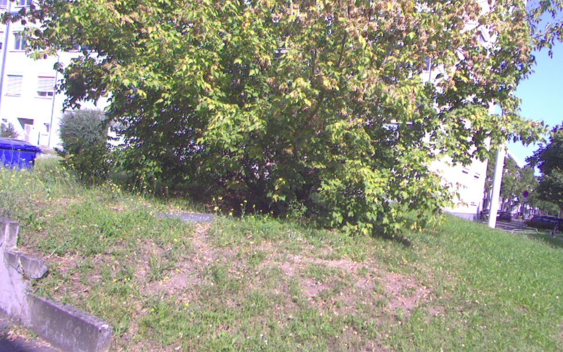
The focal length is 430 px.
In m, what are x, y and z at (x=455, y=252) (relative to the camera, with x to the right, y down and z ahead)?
(2.72, 1.15, 6.43)

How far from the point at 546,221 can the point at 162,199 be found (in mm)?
47059

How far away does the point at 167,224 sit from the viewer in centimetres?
507

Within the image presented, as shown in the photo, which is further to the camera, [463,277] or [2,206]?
[463,277]

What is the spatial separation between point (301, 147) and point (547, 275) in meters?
4.08

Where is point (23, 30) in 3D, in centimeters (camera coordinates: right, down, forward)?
(-419, -228, 773)

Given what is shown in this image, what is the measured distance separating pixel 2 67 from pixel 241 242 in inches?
1417

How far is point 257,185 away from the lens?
748 centimetres

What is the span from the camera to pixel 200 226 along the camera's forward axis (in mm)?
5433

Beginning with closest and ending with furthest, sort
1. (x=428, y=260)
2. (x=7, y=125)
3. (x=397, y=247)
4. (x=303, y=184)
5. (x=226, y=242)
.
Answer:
(x=226, y=242) < (x=428, y=260) < (x=397, y=247) < (x=303, y=184) < (x=7, y=125)

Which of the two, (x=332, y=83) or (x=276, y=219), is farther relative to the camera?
(x=276, y=219)

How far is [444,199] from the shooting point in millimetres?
5669

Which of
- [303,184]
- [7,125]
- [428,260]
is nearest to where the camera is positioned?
[428,260]

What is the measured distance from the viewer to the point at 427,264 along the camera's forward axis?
5493mm

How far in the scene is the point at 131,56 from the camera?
5.95 m

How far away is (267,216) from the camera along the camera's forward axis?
6223 millimetres

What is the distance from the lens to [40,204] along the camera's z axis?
18.3 feet

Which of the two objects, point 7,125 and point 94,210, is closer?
point 94,210

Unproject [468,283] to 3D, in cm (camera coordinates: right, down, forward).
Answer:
(226, 125, 497)

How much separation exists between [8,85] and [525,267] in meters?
36.9

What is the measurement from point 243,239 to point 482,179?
20.7m

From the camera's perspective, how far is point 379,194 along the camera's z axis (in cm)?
614

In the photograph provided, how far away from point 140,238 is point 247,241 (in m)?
1.17
